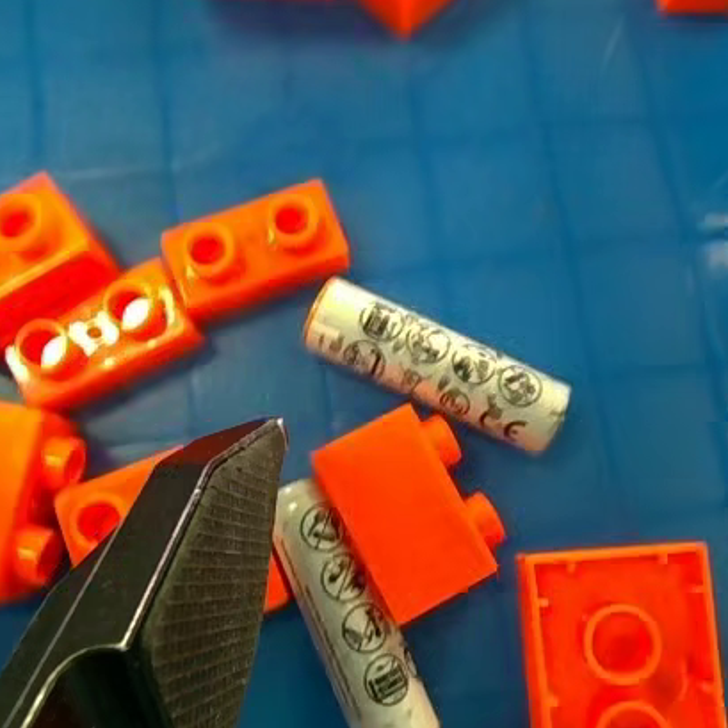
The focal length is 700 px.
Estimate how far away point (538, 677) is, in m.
0.105
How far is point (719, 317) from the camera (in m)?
0.140
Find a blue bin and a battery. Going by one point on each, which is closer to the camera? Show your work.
Blue bin: at (709, 219), depth ≈ 14.6 cm
Battery: at (381, 695), depth ≈ 11.0 cm
Compare the depths: 11.0 < 14.6
Closer: battery
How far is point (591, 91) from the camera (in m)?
0.151
